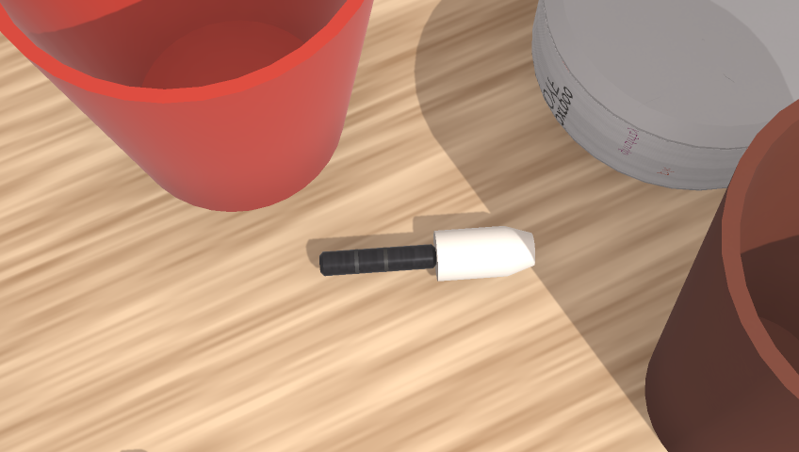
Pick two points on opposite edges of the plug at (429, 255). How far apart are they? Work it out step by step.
Actual span: about 5.5 cm
Endpoints: (319, 264), (534, 248)
Span in pixels = sqrt((534 - 319)^2 + (264 - 248)^2) = 216 px
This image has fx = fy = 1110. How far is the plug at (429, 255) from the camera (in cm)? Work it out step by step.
Depth = focal length * actual span / span in pixels = 1110 * 5.5 / 216 = 28.3 cm
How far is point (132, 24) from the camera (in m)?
0.29
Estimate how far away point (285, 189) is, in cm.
29.0
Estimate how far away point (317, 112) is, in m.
0.25
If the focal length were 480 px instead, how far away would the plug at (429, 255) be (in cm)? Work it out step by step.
Depth = focal length * actual span / span in pixels = 480 * 5.5 / 216 = 12.2 cm
